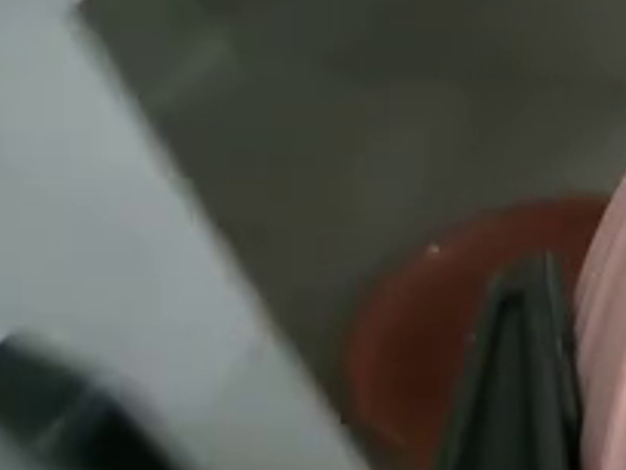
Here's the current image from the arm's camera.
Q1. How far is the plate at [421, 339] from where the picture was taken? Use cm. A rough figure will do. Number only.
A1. 48

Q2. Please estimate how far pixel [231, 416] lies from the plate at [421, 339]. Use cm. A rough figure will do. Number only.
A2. 32

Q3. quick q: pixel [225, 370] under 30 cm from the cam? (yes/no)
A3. yes

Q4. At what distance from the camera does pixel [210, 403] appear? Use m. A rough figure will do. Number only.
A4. 0.16

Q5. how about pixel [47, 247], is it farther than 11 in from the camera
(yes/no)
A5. no

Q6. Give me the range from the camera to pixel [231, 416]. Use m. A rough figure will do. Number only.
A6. 0.16

